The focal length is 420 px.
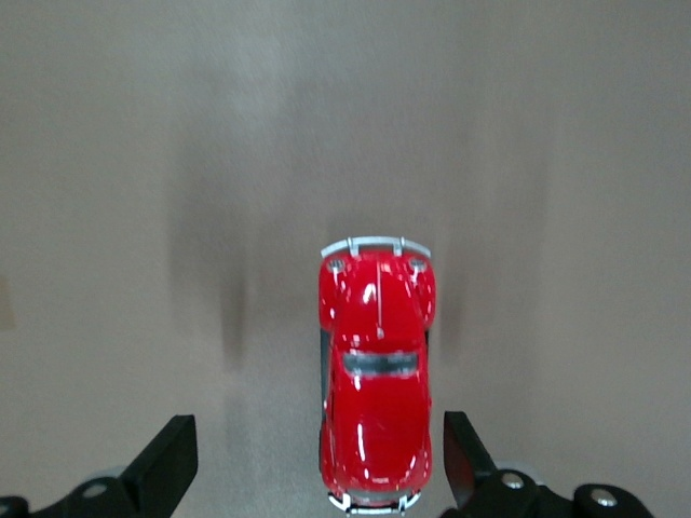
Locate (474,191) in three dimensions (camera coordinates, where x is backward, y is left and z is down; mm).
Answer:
(-167, -50, -29)

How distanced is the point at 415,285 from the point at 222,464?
0.369ft

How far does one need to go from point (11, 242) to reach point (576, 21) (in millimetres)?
235

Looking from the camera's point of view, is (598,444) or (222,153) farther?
(598,444)

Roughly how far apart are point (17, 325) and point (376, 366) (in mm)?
144

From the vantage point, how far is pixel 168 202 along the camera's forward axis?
0.537 ft

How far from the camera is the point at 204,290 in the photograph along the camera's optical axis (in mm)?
168

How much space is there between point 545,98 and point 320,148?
91mm

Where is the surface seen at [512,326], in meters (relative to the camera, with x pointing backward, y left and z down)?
(-0.175, -0.068, 0.026)

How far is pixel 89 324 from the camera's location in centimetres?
16.8

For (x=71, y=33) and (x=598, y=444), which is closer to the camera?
(x=71, y=33)

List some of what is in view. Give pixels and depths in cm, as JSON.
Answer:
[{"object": "red beetle toy", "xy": [377, 389], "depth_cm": 14.6}]

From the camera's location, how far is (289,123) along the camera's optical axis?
16.2 centimetres

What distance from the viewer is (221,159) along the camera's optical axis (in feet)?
0.53

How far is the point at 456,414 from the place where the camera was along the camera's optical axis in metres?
0.14

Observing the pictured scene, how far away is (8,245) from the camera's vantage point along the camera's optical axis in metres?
0.16

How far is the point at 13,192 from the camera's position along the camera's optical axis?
0.525ft
